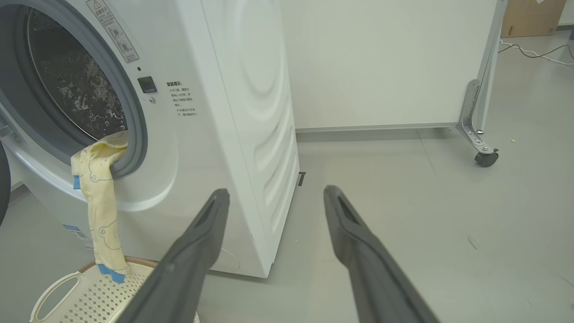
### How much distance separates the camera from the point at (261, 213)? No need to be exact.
The point at (261, 213) lies at roughly 498 mm from the camera.

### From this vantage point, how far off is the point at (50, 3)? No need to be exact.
From where the picture was taken, the point at (50, 3) is about 282 mm away.

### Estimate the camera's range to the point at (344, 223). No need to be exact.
The point at (344, 223) is at a depth of 91 mm.

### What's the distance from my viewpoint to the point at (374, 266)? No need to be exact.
From the viewpoint of this photo, the point at (374, 266) is 75 mm away.

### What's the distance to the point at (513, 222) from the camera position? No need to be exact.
Seen from the camera, the point at (513, 222) lies at a depth of 622 mm.

